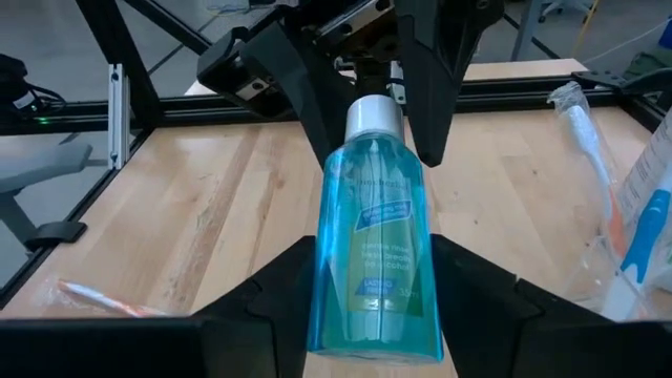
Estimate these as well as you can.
Depth check: is the surface at (308,338) in front of the toothpaste tube @ (643,236) from the camera's point of view?
Answer: yes
please estimate depth for the surface at (551,158)
Answer: 418 mm
What's the distance from my viewpoint to the surface at (105,180)?
Answer: 460 mm
From where the camera sits, does the surface at (492,60) lie nearer than the surface at (565,61)?
Answer: no
Is the surface at (387,350) further back in the scene than the surface at (211,252)?
Answer: no
Estimate the true distance between the toothpaste tube @ (643,236) and the surface at (211,252).
Answer: 349 mm
distance from the surface at (387,350) to the surface at (308,338)?
Answer: 21 mm
